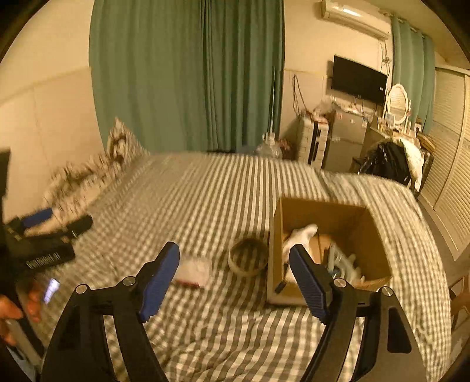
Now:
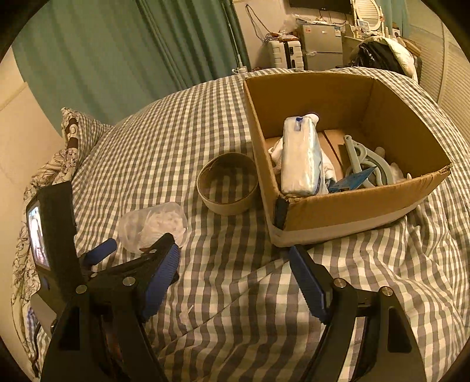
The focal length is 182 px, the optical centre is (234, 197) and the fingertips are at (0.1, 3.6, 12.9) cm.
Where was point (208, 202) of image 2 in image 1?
[234, 265]
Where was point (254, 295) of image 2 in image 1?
[251, 325]
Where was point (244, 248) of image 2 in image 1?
[249, 298]
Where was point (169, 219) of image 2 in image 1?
[203, 267]
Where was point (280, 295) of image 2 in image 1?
[266, 327]
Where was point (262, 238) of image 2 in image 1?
[260, 295]
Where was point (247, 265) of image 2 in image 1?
[248, 308]
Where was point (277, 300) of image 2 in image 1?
[263, 329]
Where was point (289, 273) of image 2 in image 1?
[273, 317]
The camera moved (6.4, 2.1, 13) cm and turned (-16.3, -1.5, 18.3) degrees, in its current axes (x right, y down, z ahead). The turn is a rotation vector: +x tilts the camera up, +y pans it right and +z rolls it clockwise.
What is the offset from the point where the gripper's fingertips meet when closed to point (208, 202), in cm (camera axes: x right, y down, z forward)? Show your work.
Same point in image 1: (234, 265)
Lens distortion: small
Corrected for the turn = (234, 265) rotated by (16.3, 1.5, -18.3) degrees = (251, 207)
Parallax in x = 251 - 208 = 43 px
Pixels from centre = 251 - 234 = 17 px
Depth = (focal length * move right - pixels from centre * move ahead) / parallax = (182 * 6.4 - 17 * 13) / 43 = (1164.8 - 221) / 43 = 943.8 / 43 = 21.9 cm
Right of the camera = (x - centre x) * depth / focal length = (208 - 234) * 21.9 / 182 = -3.1 cm
Down from the camera = (y - centre y) * depth / focal length = (202 - 197) * 21.9 / 182 = 0.6 cm
From the fingertips = (right, down, depth) - fingertips = (-3.1, 0.6, 21.9) - (0.1, 3.6, 12.9) = (-3.2, -3.0, 9.0) cm
Between the fingers? no
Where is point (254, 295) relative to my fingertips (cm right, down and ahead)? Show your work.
Same point in image 1: (251, 325)
Lens distortion: too large to triangulate
Depth ~ 14.3 cm
Right of the camera ~ 1.7 cm
Down from the camera ~ 8.7 cm
From the fingertips = (right, down, depth) - fingertips = (1.7, 8.7, 14.3) - (0.1, 3.6, 12.9) = (1.6, 5.1, 1.4) cm
Between the fingers? no
